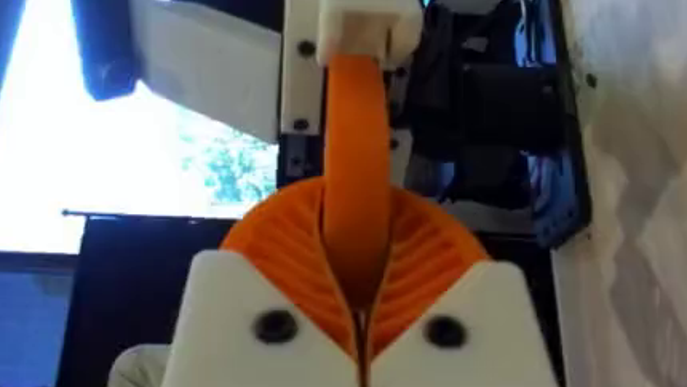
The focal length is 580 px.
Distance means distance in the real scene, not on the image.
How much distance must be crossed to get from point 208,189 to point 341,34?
2264mm

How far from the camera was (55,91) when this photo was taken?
2469 millimetres

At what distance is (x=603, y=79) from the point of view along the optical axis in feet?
1.196

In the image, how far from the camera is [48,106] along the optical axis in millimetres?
2445

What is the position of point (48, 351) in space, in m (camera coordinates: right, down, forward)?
(-1.019, 0.544, 2.055)

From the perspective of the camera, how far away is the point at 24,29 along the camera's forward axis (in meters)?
2.551

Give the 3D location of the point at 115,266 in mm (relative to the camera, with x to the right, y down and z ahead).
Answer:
(-712, 227, 1849)

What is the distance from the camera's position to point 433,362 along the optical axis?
0.349ft

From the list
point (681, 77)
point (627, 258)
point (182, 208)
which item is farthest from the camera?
point (182, 208)

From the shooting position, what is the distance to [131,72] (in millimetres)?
330

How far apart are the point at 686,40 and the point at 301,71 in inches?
7.43

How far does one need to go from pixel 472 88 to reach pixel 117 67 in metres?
0.228

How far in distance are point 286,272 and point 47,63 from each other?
9.042 feet

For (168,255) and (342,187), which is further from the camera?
(168,255)

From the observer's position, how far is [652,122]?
12.09 inches

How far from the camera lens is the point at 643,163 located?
31.4 centimetres

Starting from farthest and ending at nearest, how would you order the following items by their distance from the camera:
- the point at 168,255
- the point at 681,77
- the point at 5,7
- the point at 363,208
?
1. the point at 5,7
2. the point at 168,255
3. the point at 681,77
4. the point at 363,208

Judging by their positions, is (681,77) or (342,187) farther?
(681,77)

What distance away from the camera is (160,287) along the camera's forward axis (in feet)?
5.977

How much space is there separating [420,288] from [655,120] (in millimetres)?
236

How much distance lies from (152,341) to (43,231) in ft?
2.665

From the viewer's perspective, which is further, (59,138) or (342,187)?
(59,138)

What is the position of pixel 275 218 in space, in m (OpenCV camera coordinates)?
(-0.017, 0.006, 0.148)
